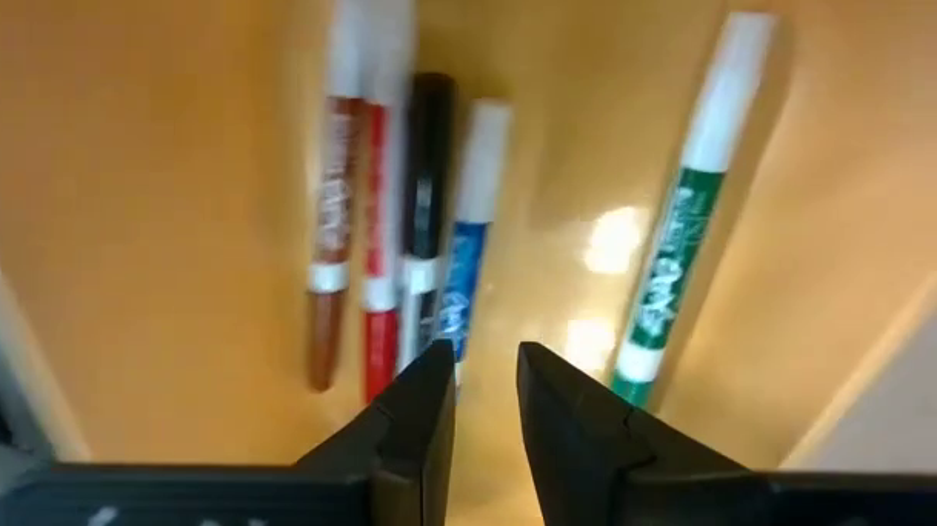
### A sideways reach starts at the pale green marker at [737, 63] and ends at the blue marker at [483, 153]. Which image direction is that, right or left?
left

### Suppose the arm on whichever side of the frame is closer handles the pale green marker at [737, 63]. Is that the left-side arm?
no

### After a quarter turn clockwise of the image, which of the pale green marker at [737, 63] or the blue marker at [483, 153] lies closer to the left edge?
the blue marker

